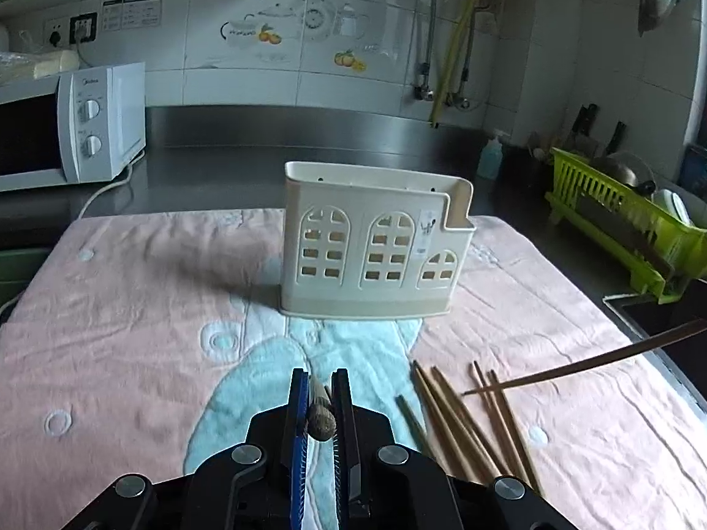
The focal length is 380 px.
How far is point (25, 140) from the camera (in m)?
0.571
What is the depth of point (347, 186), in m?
0.312
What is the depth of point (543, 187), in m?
0.949
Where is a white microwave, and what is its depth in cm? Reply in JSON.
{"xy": [49, 134], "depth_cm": 58.1}
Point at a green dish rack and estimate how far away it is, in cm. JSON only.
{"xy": [625, 220], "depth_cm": 59.2}
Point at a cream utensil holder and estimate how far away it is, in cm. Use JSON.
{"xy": [374, 244], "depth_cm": 34.9}
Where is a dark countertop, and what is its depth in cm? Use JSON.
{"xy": [258, 159], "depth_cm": 91.1}
